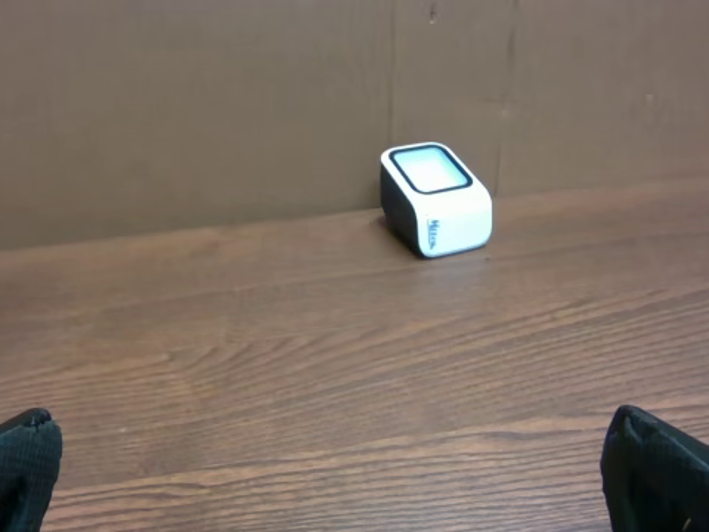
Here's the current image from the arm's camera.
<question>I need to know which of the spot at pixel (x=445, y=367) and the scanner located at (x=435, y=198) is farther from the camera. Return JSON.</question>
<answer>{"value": "scanner located at (x=435, y=198)"}</answer>
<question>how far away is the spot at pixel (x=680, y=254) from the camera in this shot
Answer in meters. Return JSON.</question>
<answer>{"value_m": 0.508}</answer>
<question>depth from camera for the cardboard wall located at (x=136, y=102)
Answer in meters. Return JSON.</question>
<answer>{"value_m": 0.536}</answer>
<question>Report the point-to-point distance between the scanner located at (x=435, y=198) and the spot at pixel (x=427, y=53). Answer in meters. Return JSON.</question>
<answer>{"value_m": 0.191}</answer>
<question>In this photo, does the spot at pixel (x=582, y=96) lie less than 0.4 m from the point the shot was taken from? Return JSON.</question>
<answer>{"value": false}</answer>
